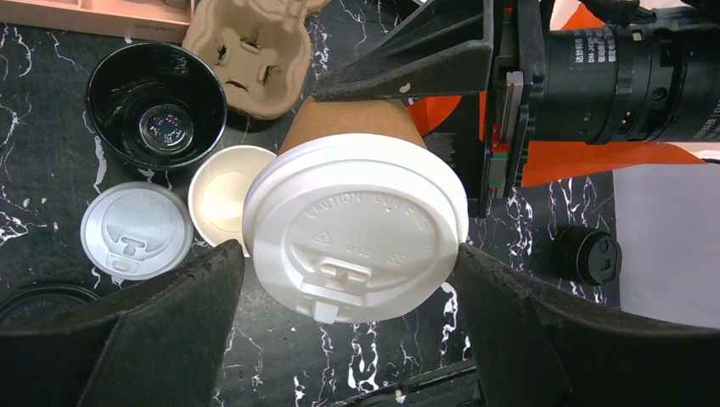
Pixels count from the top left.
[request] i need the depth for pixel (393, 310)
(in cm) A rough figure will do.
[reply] 16
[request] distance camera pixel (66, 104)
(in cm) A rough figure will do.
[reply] 32
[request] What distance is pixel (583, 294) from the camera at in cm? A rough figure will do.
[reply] 61
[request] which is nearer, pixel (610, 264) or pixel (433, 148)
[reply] pixel (433, 148)
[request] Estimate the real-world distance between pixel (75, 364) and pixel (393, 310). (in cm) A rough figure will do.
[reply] 12
